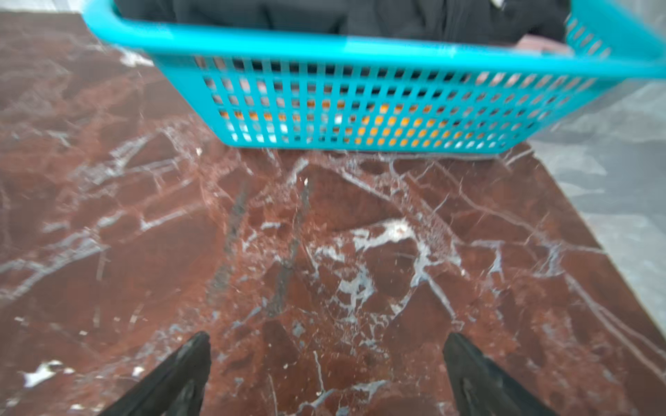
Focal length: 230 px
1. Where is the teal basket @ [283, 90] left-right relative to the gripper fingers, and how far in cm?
Left by 2.5 cm.
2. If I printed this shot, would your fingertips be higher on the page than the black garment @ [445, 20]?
Nope.
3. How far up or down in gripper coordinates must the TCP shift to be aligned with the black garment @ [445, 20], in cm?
Up by 12.3 cm.
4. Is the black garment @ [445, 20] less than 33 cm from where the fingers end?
Yep.
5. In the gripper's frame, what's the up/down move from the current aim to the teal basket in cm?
Up by 8.3 cm.
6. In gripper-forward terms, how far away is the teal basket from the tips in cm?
Approximately 10.7 cm.
